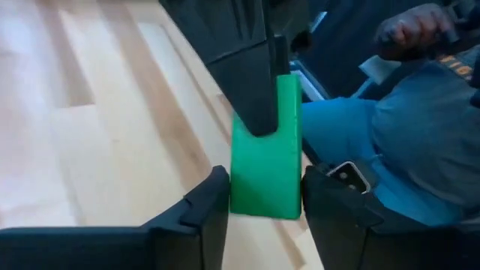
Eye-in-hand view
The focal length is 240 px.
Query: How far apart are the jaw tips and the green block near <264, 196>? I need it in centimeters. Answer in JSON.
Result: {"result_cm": 1.3}
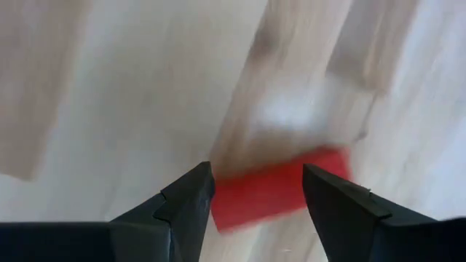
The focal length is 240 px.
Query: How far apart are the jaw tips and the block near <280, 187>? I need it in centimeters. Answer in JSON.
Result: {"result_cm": 2.6}
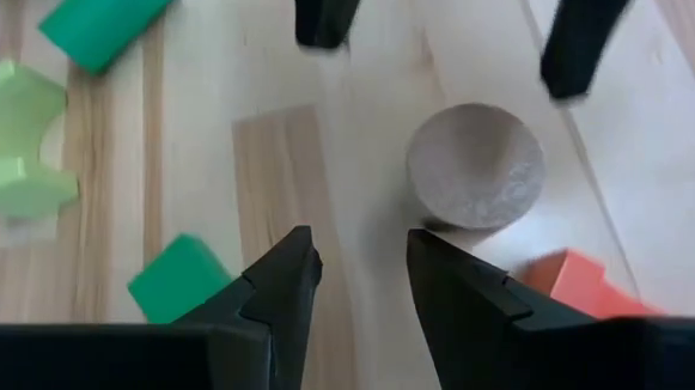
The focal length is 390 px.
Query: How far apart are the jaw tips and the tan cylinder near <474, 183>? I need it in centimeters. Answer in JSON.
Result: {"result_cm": 3.7}
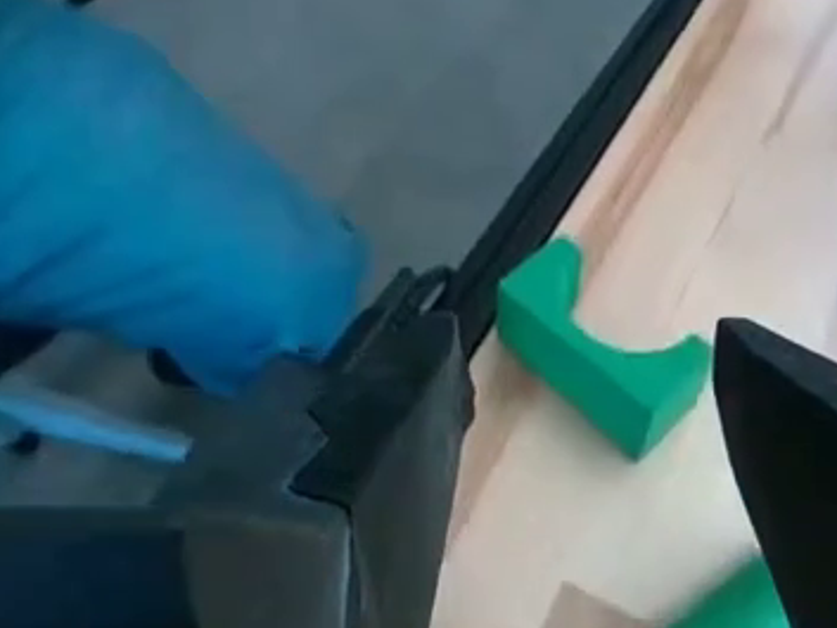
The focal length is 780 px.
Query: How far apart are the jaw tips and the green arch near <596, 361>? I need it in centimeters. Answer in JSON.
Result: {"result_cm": 10.9}
